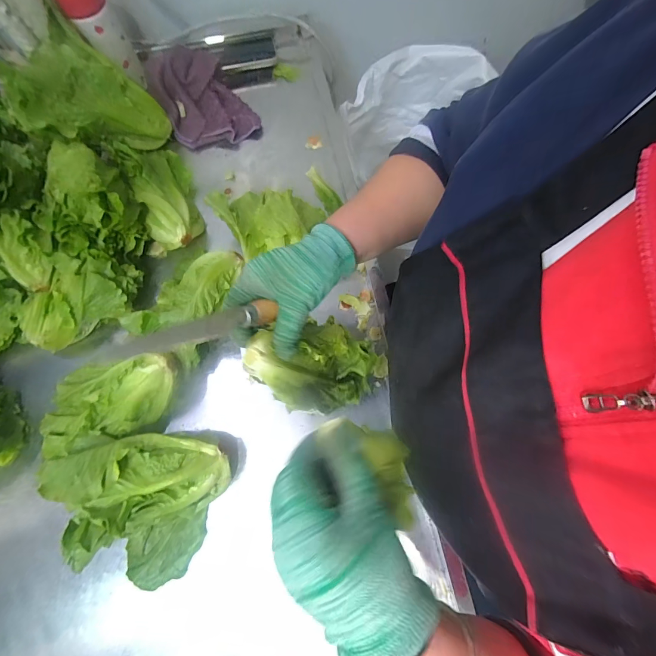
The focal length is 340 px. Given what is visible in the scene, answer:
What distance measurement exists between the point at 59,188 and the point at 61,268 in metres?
0.096

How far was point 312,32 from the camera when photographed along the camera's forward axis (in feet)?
2.055

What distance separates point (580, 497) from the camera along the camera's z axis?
0.553 feet

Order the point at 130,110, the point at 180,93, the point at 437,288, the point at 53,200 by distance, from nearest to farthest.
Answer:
the point at 437,288 < the point at 53,200 < the point at 130,110 < the point at 180,93

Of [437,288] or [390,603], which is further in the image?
[437,288]

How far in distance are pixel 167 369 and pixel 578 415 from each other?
400mm

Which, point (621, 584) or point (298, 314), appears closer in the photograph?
point (621, 584)

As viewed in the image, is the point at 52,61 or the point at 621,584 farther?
the point at 52,61

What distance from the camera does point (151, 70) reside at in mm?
534

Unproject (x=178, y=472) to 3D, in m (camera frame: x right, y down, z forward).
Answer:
(-0.164, 0.158, 0.375)

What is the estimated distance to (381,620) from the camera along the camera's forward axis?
170mm

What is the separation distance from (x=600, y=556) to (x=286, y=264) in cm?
26.3

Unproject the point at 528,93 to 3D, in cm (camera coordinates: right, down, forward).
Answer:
(11.4, -13.4, 19.4)

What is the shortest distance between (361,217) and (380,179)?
1.56 inches

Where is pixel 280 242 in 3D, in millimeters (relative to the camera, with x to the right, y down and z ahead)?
(-64, -116, 463)

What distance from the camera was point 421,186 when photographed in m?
0.309

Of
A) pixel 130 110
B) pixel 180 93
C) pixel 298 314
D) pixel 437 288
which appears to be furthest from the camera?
pixel 180 93

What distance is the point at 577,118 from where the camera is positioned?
0.180 m

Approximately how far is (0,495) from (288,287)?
1.593 ft

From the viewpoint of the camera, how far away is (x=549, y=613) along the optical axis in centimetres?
18.4

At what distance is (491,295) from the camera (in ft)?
0.727

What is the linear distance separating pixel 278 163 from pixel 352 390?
41.3cm

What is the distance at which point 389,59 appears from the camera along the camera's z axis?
25.65 inches
